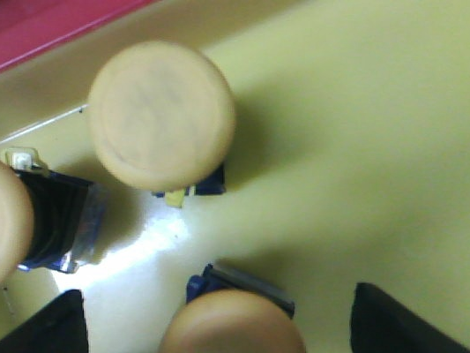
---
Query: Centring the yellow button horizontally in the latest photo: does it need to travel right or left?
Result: Right
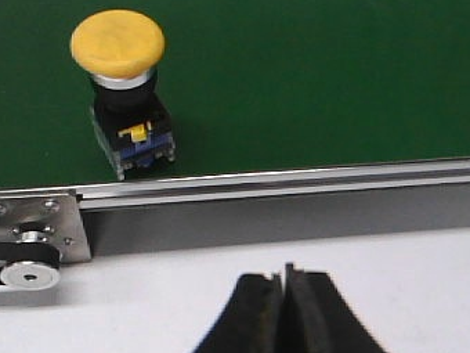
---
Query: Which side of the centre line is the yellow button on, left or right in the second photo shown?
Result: Left
